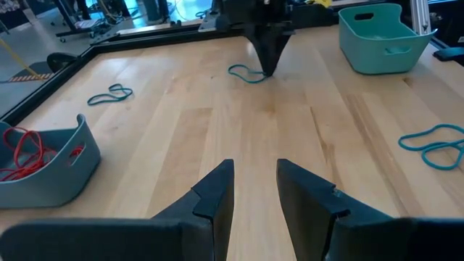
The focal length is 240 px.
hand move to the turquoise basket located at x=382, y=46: 194 mm to the right, then 57 mm up, then 247 mm forward
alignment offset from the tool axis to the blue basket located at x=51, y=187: 194 mm to the left, then 76 mm down
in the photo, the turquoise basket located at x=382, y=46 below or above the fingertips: above
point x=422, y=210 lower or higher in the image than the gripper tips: lower
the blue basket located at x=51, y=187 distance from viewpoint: 233 mm
